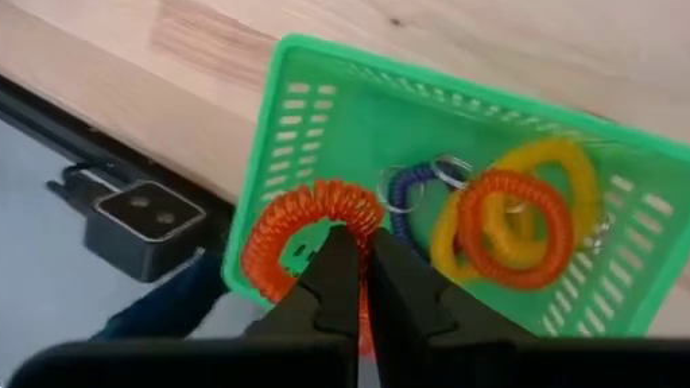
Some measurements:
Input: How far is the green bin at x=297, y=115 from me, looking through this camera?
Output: 19.0 cm
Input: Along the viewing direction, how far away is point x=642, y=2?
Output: 18.0 cm
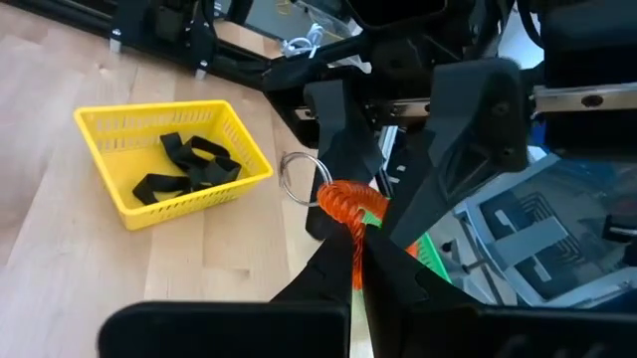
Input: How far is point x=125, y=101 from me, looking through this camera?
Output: 34.7 cm
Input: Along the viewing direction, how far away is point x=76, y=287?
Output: 23.1 cm
